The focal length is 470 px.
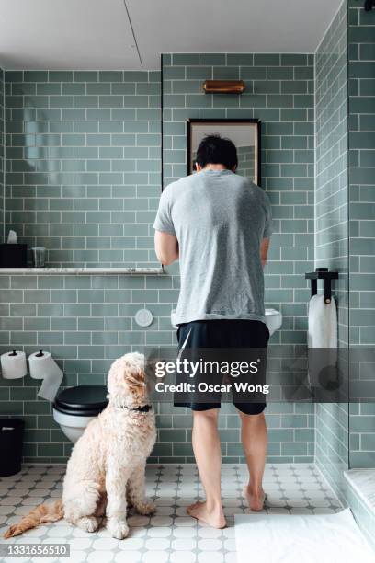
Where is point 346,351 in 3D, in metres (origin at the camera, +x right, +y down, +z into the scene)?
(0.74, 0.33, 2.18)

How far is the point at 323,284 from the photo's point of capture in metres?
2.57

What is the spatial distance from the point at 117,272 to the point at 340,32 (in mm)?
1684

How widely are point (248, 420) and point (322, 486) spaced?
679 mm

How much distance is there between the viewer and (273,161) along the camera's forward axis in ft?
8.97

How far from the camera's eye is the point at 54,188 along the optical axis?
9.55 feet

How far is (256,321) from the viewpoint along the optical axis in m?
1.99

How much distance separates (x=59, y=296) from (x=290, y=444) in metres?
1.61

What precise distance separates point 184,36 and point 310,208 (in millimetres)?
1179

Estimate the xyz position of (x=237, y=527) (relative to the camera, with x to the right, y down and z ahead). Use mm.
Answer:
(212, 1042, 1995)

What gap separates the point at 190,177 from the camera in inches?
79.1

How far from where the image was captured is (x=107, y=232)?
2912mm

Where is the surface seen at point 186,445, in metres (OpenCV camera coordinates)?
(-0.01, 0.95, 2.74)

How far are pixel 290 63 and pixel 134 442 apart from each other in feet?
7.34

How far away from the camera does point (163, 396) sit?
8.38 ft

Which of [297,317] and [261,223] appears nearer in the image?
[261,223]

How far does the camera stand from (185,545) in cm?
188

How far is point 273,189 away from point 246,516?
67.5 inches

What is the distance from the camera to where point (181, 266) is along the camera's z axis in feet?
6.73

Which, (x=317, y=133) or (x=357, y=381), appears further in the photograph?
(x=317, y=133)

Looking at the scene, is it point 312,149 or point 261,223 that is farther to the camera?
point 312,149
